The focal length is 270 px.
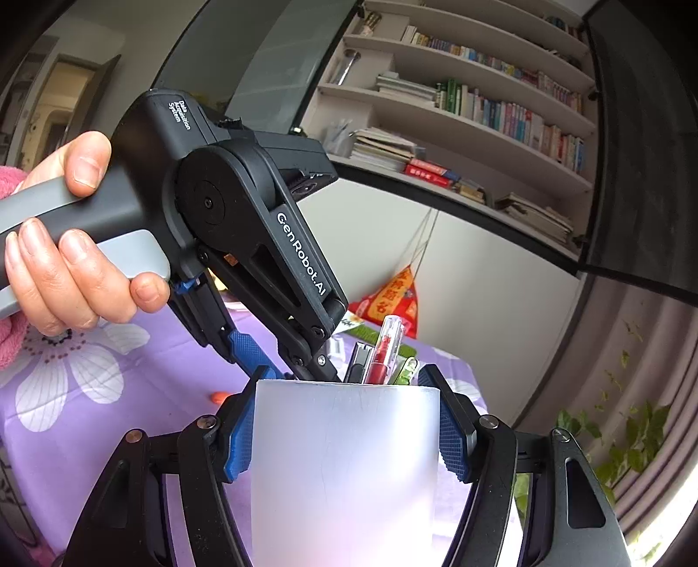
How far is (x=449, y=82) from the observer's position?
0.703 meters

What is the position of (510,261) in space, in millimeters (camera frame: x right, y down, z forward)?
(461, -103, 654)

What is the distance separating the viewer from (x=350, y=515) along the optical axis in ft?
0.211

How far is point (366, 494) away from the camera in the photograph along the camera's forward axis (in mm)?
68

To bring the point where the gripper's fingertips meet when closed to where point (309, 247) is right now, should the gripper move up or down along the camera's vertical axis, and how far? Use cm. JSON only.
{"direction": "up", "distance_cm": 5.4}

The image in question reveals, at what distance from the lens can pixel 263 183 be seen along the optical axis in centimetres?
8.0

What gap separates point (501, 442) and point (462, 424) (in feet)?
0.052

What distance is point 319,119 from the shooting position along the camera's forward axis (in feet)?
2.546

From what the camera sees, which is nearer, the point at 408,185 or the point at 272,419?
the point at 272,419

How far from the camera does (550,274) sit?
0.628m

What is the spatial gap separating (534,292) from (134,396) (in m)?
0.882

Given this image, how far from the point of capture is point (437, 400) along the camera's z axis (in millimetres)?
91

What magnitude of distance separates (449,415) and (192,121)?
14.2cm

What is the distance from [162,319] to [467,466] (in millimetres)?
359

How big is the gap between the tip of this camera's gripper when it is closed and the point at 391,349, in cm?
2.4

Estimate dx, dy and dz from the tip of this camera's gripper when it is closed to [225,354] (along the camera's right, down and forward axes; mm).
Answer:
(-78, -1, 27)

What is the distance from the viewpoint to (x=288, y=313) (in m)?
0.111

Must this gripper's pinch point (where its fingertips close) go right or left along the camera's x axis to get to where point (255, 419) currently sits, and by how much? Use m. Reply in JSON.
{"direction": "left", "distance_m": 0.034}

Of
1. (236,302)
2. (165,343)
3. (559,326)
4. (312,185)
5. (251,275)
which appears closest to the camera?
(251,275)

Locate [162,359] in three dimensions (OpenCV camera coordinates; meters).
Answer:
(-0.191, 0.063, 0.225)

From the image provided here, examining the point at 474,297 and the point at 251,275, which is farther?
the point at 474,297

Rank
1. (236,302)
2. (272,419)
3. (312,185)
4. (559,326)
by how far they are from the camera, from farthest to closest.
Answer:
(559,326)
(236,302)
(312,185)
(272,419)

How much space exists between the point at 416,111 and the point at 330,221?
0.470 meters

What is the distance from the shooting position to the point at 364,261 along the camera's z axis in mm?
746

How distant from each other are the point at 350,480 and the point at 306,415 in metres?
0.026

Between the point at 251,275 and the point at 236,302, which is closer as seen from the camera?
the point at 251,275

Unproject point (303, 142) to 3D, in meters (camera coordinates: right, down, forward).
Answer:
(-0.024, -0.086, 0.130)
